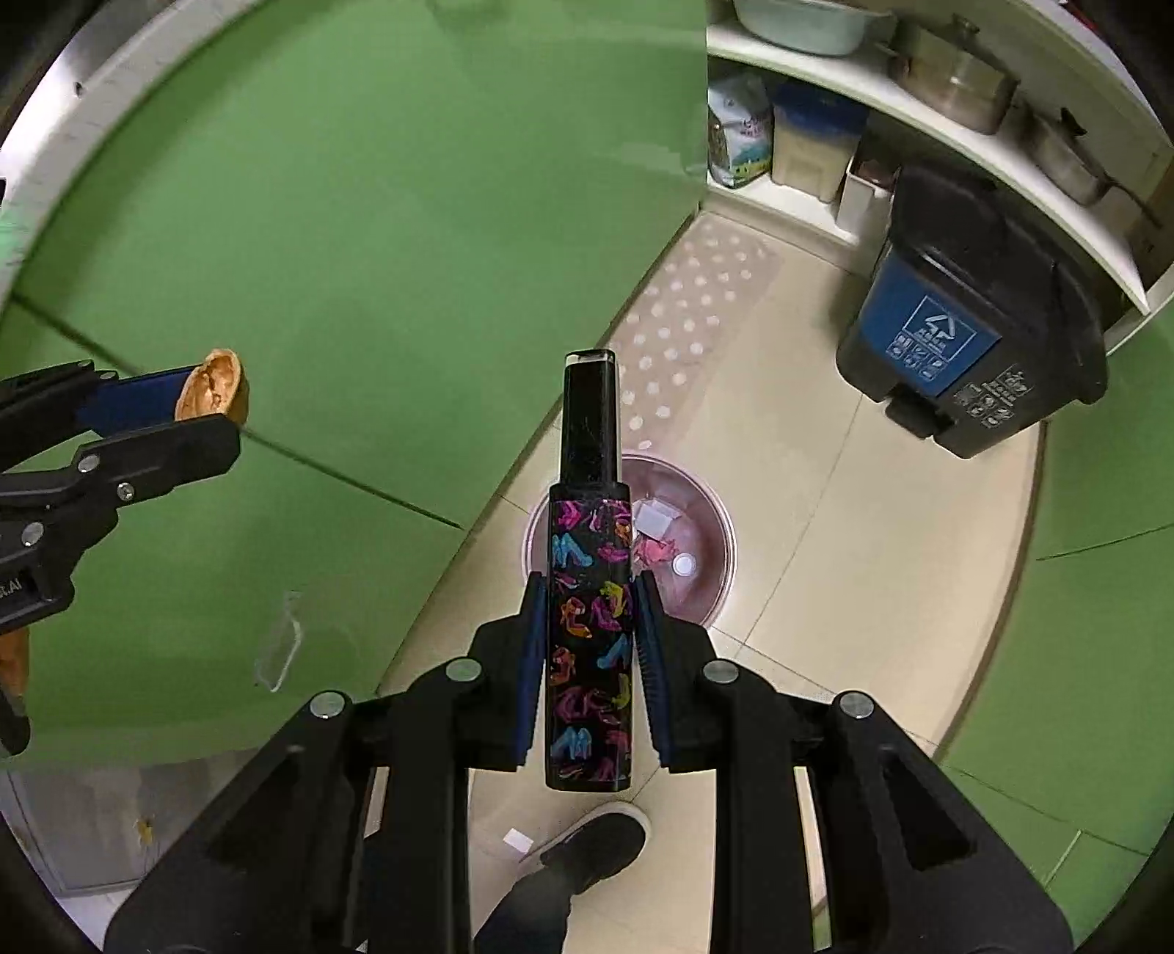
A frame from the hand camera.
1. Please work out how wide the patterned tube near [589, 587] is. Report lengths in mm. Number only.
21
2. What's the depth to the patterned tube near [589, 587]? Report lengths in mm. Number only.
109
